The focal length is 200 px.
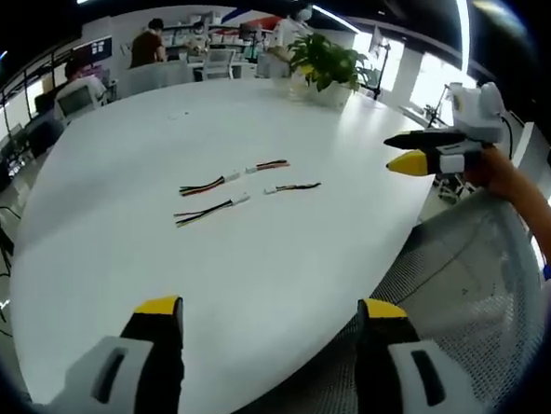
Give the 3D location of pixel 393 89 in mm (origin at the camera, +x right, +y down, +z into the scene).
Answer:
(2970, -2976, 3601)

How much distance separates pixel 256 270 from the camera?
0.619 ft

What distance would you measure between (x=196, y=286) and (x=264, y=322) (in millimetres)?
72

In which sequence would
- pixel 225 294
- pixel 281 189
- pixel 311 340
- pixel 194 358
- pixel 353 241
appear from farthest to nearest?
1. pixel 281 189
2. pixel 353 241
3. pixel 225 294
4. pixel 311 340
5. pixel 194 358

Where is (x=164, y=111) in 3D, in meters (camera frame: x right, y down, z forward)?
(-0.348, -0.301, 0.489)

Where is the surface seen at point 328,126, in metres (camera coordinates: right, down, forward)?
(0.159, -0.243, 0.541)

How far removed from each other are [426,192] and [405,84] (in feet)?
16.672

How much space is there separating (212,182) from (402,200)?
347 millimetres

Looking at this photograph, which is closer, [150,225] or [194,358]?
[194,358]

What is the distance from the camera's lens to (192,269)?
17.7cm

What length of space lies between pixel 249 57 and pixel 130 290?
14.219 feet

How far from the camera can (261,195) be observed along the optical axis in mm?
271

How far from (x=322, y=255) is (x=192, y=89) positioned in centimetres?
92.5

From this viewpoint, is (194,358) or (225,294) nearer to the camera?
(194,358)

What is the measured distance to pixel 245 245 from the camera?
0.208 meters

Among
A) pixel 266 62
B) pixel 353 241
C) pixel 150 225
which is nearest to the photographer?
pixel 150 225

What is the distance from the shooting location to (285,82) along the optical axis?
722 mm

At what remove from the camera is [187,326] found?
0.443 feet

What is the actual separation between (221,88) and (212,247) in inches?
33.70

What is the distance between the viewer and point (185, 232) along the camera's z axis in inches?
8.12

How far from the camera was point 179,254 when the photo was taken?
18.6 centimetres

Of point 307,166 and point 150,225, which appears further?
point 307,166

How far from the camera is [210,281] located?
17.2 centimetres
